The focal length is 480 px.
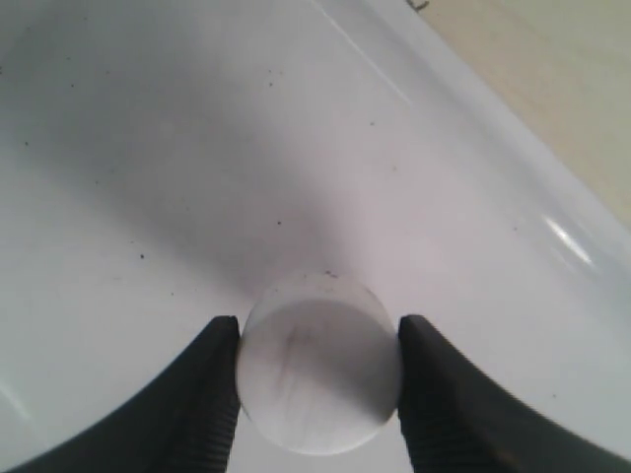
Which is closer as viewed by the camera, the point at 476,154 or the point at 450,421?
the point at 450,421

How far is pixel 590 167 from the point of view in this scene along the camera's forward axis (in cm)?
14.0

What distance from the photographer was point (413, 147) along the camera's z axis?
146 mm

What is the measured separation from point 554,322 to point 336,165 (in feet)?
0.259

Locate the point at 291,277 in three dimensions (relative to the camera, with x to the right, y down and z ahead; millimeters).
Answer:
(-7, 19, 154)

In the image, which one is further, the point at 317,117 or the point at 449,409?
the point at 317,117

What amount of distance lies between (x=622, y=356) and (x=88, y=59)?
18.7 cm

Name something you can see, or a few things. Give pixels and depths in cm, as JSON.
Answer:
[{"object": "cap", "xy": [317, 378], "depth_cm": 9.6}]

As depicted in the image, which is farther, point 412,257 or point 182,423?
point 412,257

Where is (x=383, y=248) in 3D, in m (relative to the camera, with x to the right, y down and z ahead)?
(0.021, 0.010, 0.149)

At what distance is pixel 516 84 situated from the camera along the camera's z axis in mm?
143

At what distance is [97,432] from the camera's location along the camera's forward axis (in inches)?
2.76

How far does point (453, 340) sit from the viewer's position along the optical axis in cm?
14.7

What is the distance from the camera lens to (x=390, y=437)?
0.226 ft

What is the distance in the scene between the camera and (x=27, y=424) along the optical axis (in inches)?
6.68

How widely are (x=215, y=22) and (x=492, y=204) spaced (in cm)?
10.2

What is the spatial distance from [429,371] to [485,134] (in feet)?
0.264

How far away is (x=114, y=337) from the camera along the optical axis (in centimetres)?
16.4
